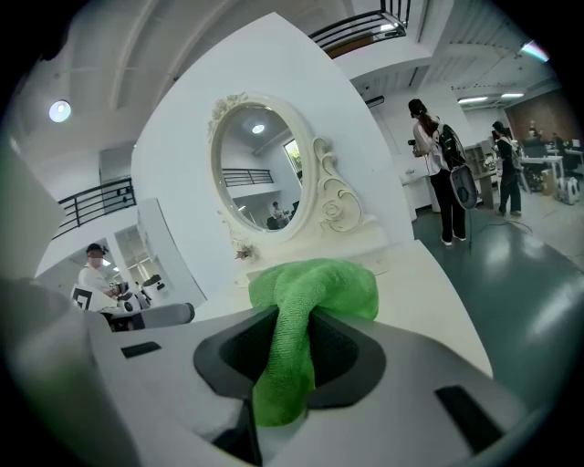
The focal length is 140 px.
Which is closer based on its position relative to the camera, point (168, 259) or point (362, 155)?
point (362, 155)

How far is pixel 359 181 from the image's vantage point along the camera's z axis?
15.32 inches

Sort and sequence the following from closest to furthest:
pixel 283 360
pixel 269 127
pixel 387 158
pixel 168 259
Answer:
1. pixel 283 360
2. pixel 387 158
3. pixel 269 127
4. pixel 168 259

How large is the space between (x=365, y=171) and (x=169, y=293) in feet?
6.618

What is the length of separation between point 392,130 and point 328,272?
3369mm

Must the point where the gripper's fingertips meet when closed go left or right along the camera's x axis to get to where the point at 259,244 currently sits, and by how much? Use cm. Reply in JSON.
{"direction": "left", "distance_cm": 14.9}

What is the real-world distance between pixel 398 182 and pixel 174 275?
2040 mm

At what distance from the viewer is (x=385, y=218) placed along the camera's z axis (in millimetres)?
396

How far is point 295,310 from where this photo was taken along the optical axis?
0.306 ft

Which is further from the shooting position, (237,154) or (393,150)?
(393,150)

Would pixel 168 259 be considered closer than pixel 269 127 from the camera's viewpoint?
No

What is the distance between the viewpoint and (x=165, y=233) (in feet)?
4.240

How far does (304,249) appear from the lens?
540mm

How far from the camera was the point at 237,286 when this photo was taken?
2.126 feet

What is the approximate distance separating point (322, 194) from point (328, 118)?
25.3 cm

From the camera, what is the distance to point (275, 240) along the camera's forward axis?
57.5 cm

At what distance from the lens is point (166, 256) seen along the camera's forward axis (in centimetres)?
126.2

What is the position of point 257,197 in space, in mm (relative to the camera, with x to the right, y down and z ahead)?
(-159, -188, 611)

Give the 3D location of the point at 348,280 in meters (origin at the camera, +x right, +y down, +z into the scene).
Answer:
(0.048, 0.036, 0.111)

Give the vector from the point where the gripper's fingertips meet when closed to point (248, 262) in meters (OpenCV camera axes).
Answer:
(-0.197, 0.060, 0.518)

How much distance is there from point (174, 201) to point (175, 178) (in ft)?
0.757

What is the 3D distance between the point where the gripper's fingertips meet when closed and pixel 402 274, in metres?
0.333

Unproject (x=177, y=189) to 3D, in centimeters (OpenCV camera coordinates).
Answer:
(-91.1, -39.0, 87.6)

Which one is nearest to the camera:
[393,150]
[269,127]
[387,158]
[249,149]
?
[387,158]

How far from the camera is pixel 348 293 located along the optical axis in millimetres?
110

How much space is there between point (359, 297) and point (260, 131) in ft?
2.136

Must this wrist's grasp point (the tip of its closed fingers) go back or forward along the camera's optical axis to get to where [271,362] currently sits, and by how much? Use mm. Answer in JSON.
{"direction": "back", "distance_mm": 28}
